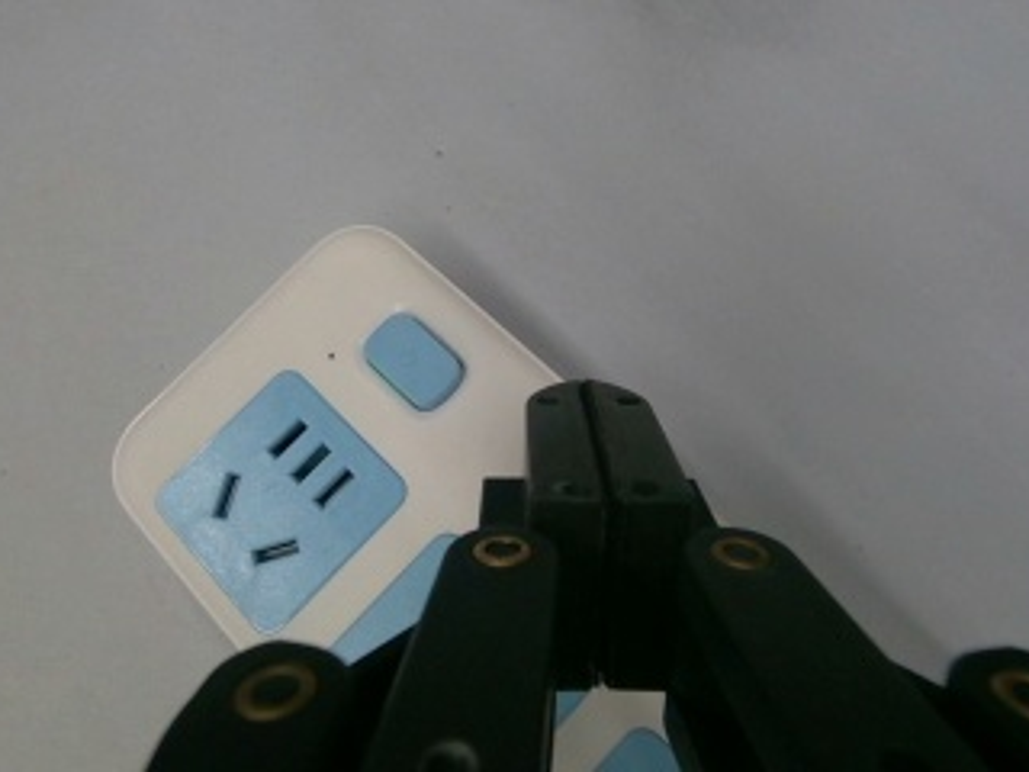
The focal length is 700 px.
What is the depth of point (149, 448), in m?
0.12
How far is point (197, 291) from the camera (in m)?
0.17
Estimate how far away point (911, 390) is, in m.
0.14
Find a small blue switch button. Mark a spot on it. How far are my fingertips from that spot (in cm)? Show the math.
Where the fingertips would meet: pixel (565, 439), depth ≈ 11.2 cm
Small blue switch button: pixel (413, 361), depth ≈ 12.1 cm
Forward = object depth − fingertip depth = 12.1 − 11.2 = 0.9 cm
Right of the fingertips ≈ -2.5 cm
Down from the fingertips ≈ -1.3 cm
Distance = √(forward² + right² + down²) = √(0.9² + (-2.5)² + (-1.3)²) = 3.0 cm
